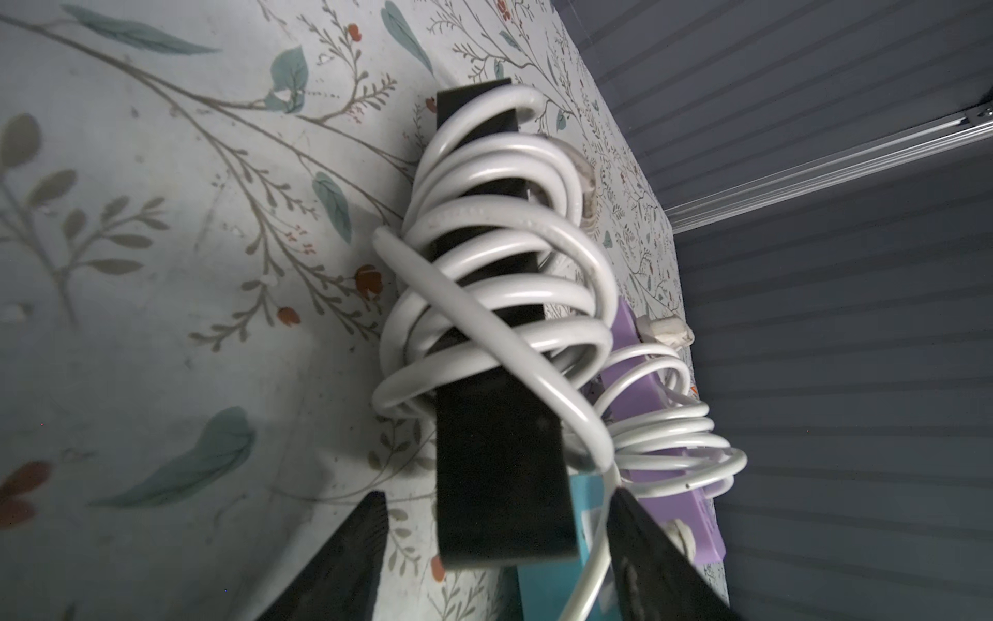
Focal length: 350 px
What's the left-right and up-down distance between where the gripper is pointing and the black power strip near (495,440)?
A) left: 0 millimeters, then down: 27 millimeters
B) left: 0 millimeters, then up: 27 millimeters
B
